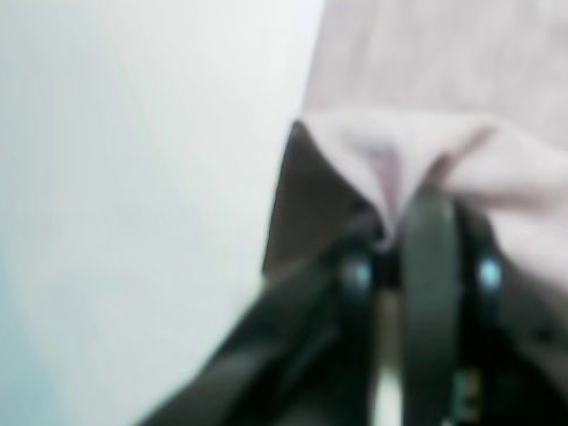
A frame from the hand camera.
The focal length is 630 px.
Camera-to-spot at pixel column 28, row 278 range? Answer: 0.184 m
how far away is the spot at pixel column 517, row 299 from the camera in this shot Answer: 0.090 m
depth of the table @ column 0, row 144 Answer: 0.189 m
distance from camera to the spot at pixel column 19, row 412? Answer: 0.180 m
